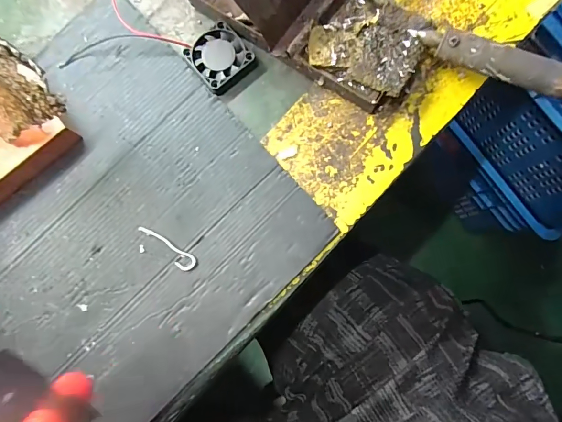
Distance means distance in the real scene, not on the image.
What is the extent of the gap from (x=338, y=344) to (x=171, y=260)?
177mm

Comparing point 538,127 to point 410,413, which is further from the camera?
point 538,127

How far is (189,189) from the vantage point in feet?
0.896

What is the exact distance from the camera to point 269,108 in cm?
28.2

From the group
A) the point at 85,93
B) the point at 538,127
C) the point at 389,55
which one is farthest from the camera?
the point at 538,127

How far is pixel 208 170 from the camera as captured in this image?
275 mm

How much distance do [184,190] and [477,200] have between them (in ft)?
2.325

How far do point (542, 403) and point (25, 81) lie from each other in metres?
0.456

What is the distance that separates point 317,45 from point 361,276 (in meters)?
0.224

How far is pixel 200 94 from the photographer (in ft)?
0.931

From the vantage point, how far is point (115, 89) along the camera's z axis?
28.8 centimetres

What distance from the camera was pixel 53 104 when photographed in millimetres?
233

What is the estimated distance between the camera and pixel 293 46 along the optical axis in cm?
27.3

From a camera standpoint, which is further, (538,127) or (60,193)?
(538,127)

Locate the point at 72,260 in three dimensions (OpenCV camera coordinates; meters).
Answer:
(-0.148, 0.035, 0.271)

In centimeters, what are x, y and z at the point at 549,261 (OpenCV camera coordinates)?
(60.2, 11.3, 85.8)

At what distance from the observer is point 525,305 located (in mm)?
931

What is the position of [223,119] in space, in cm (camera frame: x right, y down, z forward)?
(-4.2, -6.7, 28.1)

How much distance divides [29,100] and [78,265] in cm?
11.4

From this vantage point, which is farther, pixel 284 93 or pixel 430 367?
pixel 430 367

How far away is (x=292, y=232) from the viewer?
0.866 ft

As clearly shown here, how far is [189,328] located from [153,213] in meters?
0.083

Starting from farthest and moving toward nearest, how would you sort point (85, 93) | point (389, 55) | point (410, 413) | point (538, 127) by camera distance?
point (538, 127) → point (410, 413) → point (85, 93) → point (389, 55)
